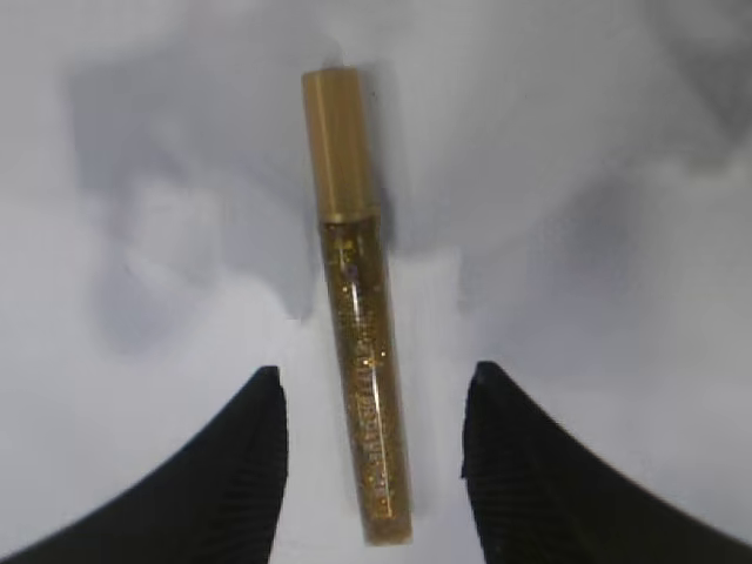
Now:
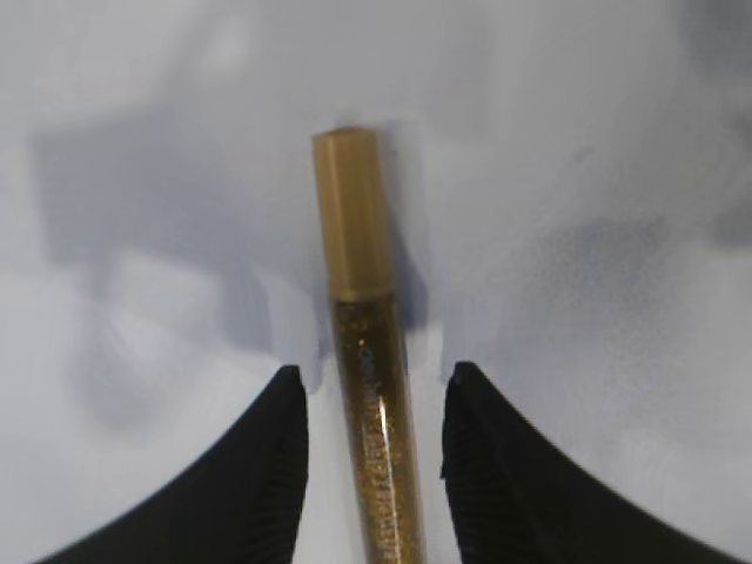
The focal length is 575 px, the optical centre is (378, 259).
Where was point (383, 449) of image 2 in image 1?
[366, 357]
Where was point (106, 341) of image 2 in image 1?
[119, 263]
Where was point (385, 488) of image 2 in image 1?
[369, 392]
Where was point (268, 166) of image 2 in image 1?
[263, 103]
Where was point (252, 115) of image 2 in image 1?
[248, 56]
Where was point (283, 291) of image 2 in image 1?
[277, 219]
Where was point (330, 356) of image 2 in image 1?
[320, 279]
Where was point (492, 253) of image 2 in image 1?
[463, 184]
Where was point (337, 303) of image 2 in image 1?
[325, 225]
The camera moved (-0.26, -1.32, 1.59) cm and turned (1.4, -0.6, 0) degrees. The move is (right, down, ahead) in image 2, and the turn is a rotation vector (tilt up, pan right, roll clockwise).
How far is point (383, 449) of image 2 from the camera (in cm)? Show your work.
In image 1: (366, 357)
Lens distortion: small
Corrected for the turn = (366, 357) rotated by (-1.4, 0.6, 0) degrees = (372, 372)
Parallax in y = 372 − 449 = -77 px
Pixels from centre = 372 − 259 = 113 px
Depth = (focal length × move down − pixels from centre × move ahead) / parallax = (575 × (-1.32) − 113 × 1.59) / (-77) = (-759 − 179.67) / (-77) = -938.67 / (-77) = 12.2 cm
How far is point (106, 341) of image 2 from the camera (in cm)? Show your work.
In image 1: (119, 263)
Lens distortion: small
Corrected for the turn = (119, 263) rotated by (-1.4, 0.6, 0) degrees = (126, 277)
Parallax in y = 277 − 341 = -64 px
Pixels from centre = 277 − 259 = 18 px
Depth = (focal length × move down − pixels from centre × move ahead) / parallax = (575 × (-1.32) − 18 × 1.59) / (-64) = (-759 − 28.62) / (-64) = -787.62 / (-64) = 12.3 cm
